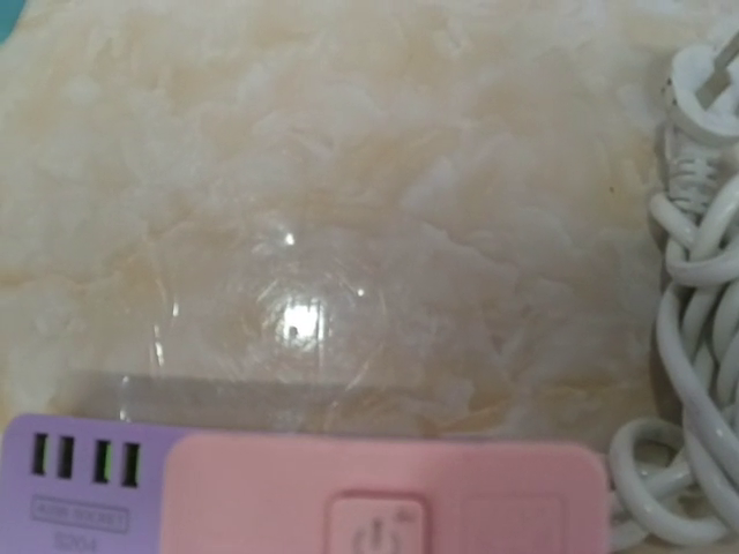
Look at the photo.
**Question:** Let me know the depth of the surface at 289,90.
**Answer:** 22.1 cm

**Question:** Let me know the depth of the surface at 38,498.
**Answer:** 15.5 cm

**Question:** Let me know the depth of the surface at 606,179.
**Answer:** 20.2 cm

